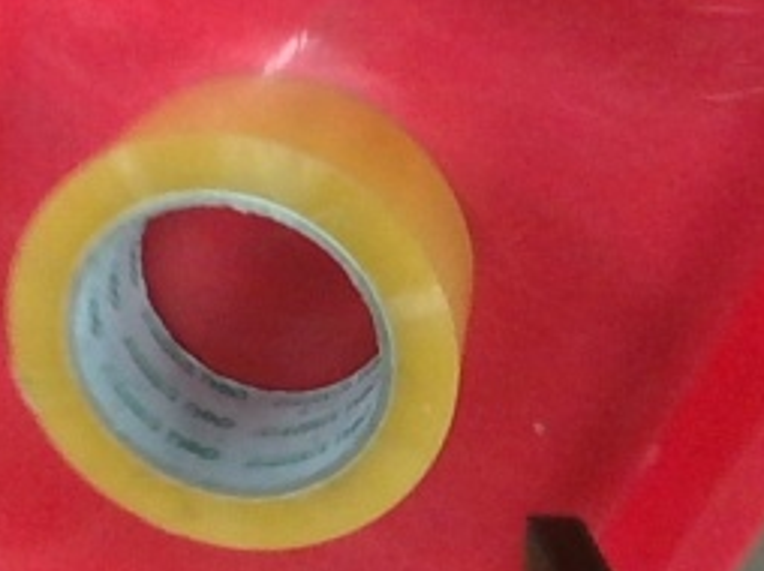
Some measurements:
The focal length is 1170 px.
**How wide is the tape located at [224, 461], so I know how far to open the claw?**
11.2 centimetres, roughly.

